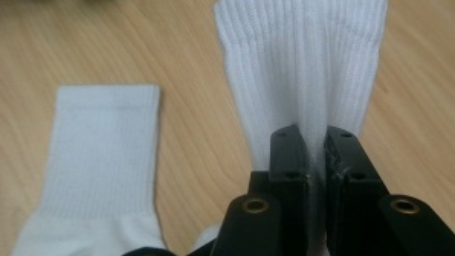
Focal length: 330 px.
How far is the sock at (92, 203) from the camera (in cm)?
21.7
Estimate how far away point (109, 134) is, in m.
0.234
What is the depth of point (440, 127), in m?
0.283
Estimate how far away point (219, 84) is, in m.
0.266
